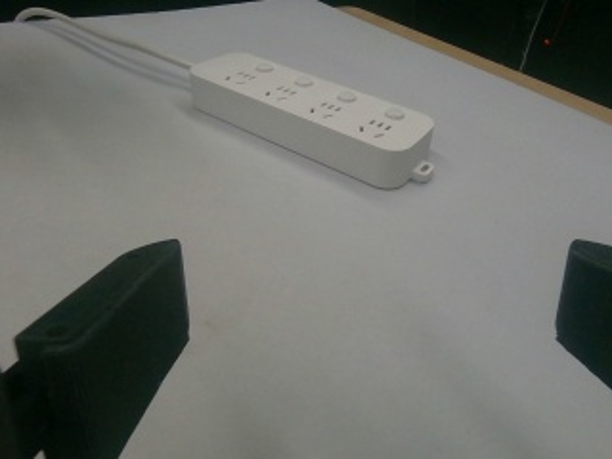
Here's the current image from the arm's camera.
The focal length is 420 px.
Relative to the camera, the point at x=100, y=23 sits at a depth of 50.8 centimeters.
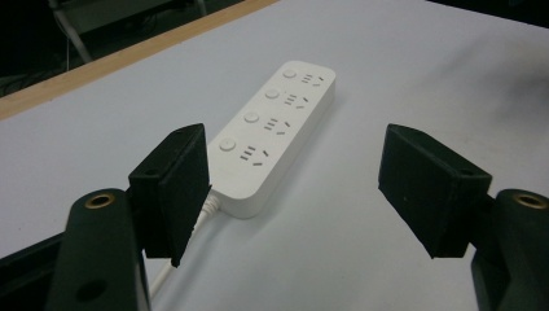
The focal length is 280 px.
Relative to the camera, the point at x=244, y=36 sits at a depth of 47.1 centimeters.
